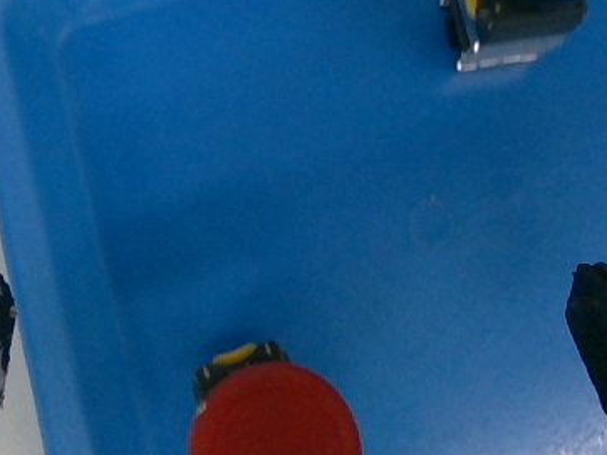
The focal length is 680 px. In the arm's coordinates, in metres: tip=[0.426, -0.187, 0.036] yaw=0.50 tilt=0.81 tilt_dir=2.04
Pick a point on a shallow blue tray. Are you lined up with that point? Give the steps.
Shallow blue tray: at (24, 210)
Spot straight below the gripper: (262, 319)
Offset right in the image ≈ -0.074 m
Offset up in the image ≈ 0.034 m
Image right, in the arm's axes = (cos(yaw), sin(yaw)) = (cos(0.50), sin(0.50)) = (0.878, 0.479)
Image up, in the arm's axes = (-sin(yaw), cos(yaw)) = (-0.479, 0.878)
Move = offset right × image right + offset up × image up = -0.074 × (0.878, 0.479) + 0.034 × (-0.479, 0.878) = (-0.081, -0.006) m
New position = tip + move = (0.426, -0.187) + (-0.081, -0.006) = (0.345, -0.193) m
Distance to move = √((-0.081)² + (-0.006)²) = 0.081 m
Lined up (within 0.02 m)? 0.081 ≥ 0.02, so no
